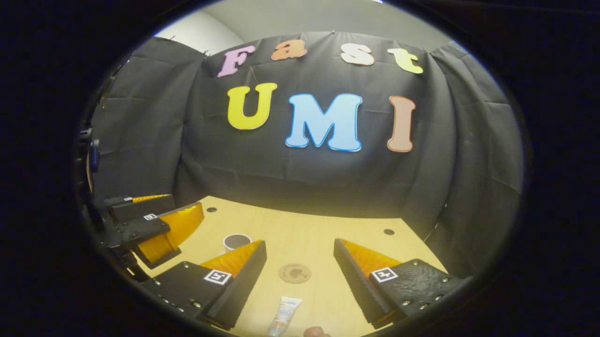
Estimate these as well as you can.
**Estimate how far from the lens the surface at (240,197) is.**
about 32.5 inches

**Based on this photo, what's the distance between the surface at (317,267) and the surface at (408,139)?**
about 28.1 inches

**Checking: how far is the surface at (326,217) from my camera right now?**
about 26.7 inches

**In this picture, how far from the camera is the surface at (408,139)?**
about 22.5 inches

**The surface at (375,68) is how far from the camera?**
about 21.3 inches

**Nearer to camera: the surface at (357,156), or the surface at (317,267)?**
the surface at (317,267)

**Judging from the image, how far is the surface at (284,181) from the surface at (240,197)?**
about 11.7 inches

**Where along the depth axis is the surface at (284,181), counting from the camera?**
about 30.0 inches

